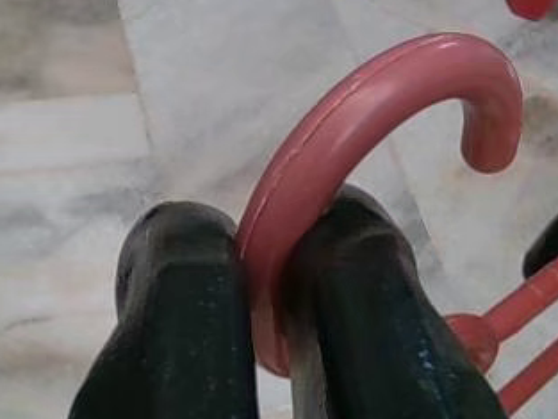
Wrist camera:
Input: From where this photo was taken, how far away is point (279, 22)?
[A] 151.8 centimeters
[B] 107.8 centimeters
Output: [B]
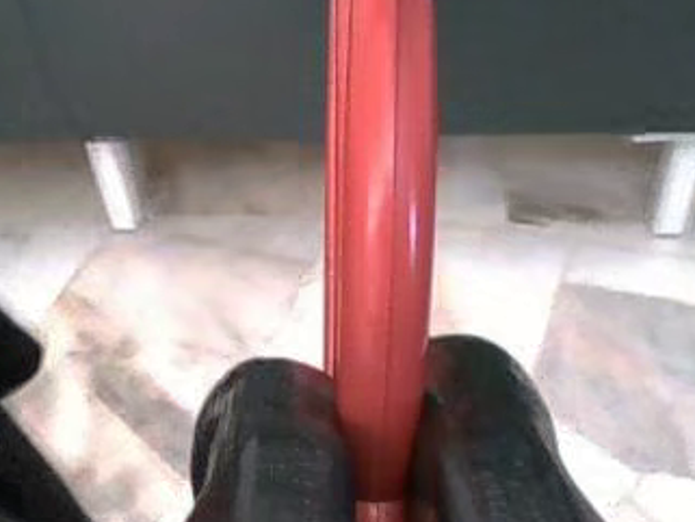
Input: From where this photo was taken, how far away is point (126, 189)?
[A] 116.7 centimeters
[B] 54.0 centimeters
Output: [A]
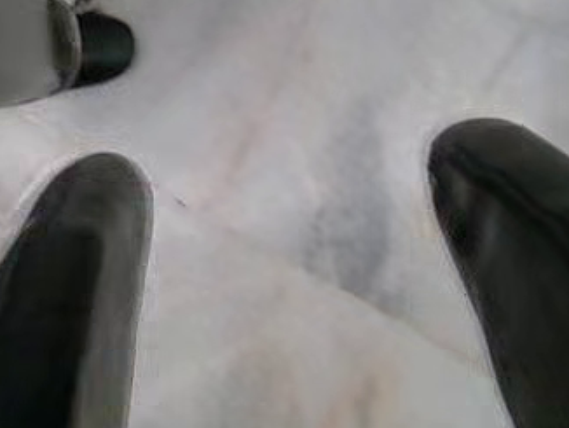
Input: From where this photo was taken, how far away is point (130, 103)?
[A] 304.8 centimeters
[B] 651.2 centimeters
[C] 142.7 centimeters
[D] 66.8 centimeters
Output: [D]
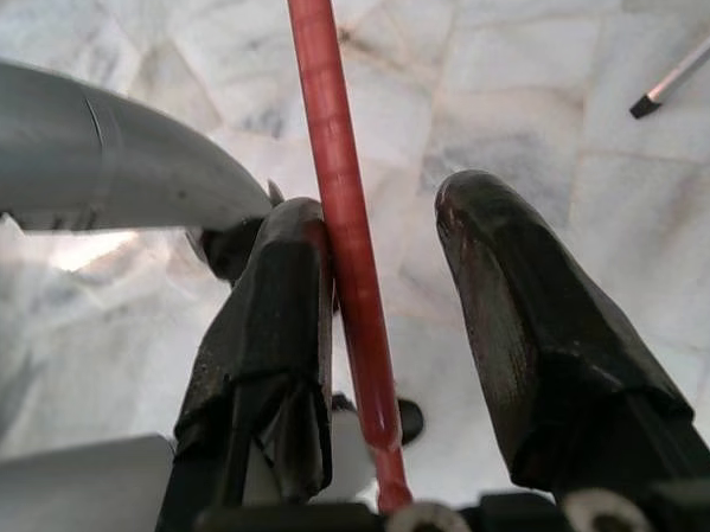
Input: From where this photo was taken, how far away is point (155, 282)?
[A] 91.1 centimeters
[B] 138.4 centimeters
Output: [A]
